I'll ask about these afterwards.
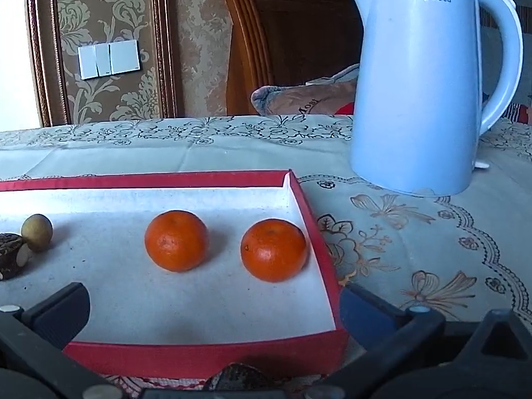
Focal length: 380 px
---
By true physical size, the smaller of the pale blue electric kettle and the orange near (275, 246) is the orange.
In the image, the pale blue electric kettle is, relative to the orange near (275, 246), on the right.
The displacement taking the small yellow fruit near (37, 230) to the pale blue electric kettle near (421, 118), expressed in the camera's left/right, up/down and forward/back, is 342 mm to the right, 102 mm up and 46 mm forward.
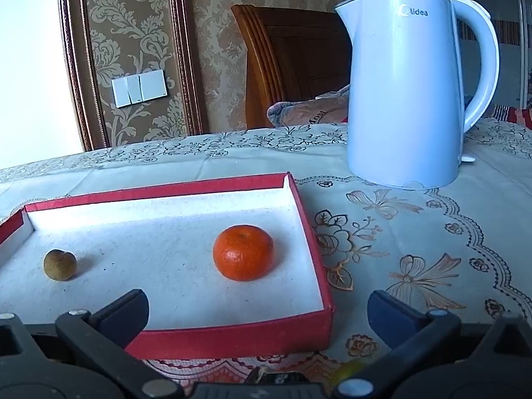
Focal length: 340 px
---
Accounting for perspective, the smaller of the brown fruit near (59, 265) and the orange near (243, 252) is the brown fruit.
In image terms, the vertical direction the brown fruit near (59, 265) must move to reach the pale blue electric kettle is up.
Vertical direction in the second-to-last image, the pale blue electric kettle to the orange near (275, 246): down.
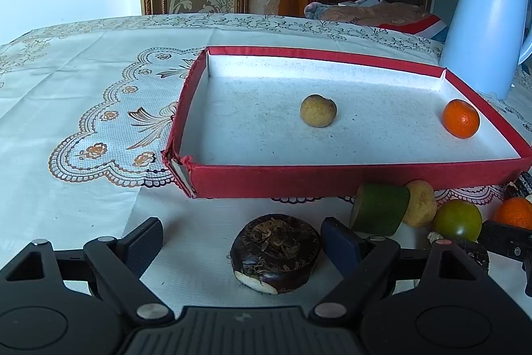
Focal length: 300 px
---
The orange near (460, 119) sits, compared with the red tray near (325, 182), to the right in the photo.
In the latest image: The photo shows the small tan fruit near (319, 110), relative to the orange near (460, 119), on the left.
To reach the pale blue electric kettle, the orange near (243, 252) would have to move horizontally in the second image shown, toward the right.
